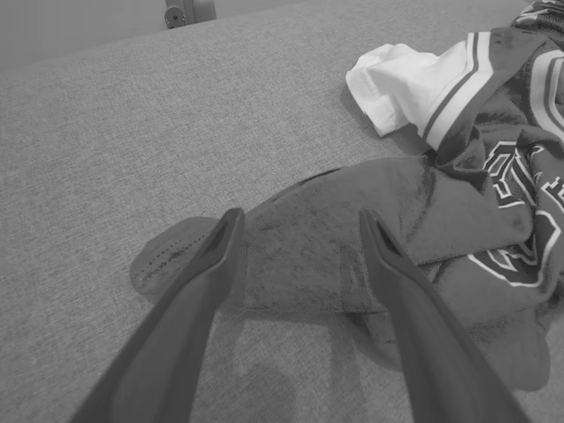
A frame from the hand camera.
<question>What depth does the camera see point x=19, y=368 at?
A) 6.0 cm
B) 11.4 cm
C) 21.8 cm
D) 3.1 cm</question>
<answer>B</answer>
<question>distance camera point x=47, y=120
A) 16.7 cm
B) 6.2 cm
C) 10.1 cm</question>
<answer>A</answer>
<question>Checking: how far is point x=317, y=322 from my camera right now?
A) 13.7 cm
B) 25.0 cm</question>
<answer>A</answer>
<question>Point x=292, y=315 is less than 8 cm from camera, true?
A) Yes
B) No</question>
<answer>B</answer>
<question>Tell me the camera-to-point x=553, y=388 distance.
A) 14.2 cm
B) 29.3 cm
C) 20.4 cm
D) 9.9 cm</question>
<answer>A</answer>
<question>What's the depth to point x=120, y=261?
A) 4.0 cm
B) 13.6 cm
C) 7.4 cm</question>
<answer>B</answer>
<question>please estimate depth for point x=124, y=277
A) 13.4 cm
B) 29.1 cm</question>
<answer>A</answer>
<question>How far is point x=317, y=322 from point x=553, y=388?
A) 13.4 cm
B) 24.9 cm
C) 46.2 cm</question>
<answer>A</answer>
